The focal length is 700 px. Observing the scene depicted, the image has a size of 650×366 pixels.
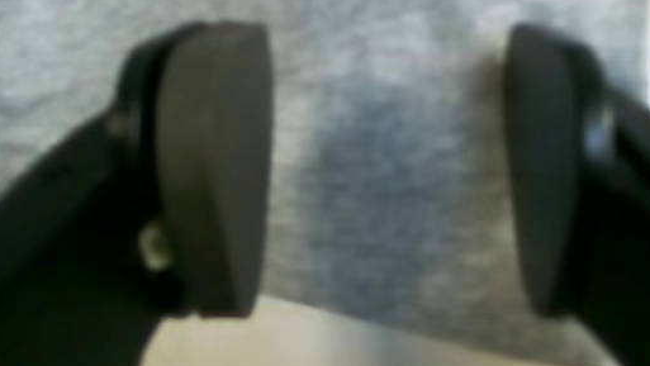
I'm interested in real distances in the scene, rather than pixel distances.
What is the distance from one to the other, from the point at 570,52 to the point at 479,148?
5.4cm

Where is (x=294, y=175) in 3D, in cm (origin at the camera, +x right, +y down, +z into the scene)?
(-0.7, -0.2, 16.1)

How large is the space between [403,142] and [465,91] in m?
0.017

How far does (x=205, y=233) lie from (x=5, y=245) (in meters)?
0.023

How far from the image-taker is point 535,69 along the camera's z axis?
9.3cm

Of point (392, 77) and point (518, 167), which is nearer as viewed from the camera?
point (518, 167)

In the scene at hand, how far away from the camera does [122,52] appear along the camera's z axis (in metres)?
0.187

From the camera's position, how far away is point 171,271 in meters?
0.096

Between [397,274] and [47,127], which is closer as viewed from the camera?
[397,274]

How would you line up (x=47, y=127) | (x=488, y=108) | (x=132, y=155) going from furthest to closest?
1. (x=47, y=127)
2. (x=488, y=108)
3. (x=132, y=155)

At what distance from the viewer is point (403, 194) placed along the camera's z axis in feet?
0.477

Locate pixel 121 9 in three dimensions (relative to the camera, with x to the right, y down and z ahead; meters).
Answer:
(-0.053, -0.046, 0.185)

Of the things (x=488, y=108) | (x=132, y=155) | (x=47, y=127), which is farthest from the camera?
(x=47, y=127)

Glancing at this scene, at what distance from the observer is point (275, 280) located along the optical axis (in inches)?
6.67

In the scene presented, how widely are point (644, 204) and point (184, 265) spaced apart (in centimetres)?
5.6

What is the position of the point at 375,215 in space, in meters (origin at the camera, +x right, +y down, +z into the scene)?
(0.011, 0.007, 0.150)

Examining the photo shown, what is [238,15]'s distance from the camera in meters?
0.163

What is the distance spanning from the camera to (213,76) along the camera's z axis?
8.7 centimetres

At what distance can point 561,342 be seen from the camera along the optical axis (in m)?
0.133

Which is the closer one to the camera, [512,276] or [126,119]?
[126,119]

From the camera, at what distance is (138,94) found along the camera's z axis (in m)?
0.089

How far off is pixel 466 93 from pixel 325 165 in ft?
0.123
